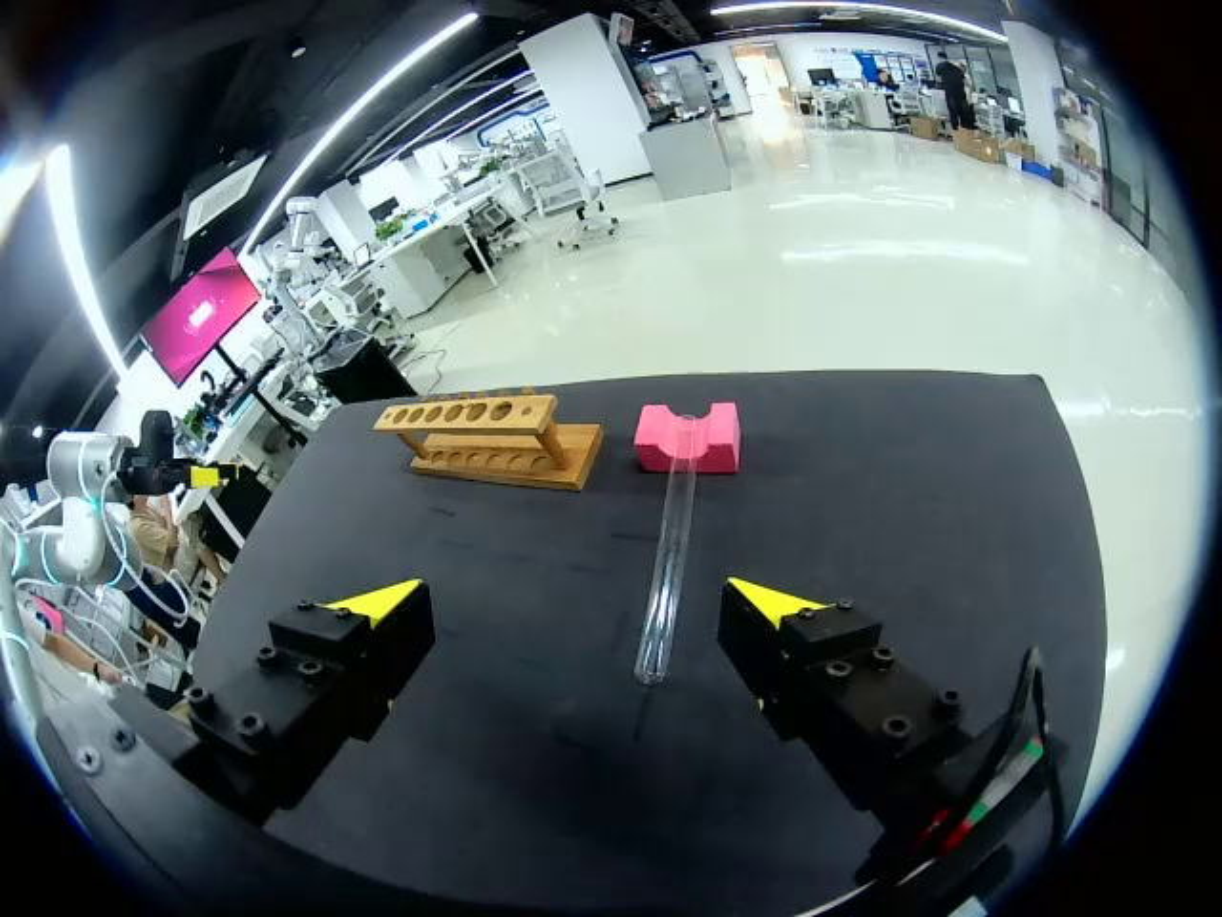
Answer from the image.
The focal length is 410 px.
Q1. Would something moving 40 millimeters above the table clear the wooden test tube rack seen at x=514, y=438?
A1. no

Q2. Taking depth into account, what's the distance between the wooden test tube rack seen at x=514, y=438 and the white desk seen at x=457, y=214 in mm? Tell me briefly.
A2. ~3421 millimeters

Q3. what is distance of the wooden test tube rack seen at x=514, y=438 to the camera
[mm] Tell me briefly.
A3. Depth: 412 millimeters.

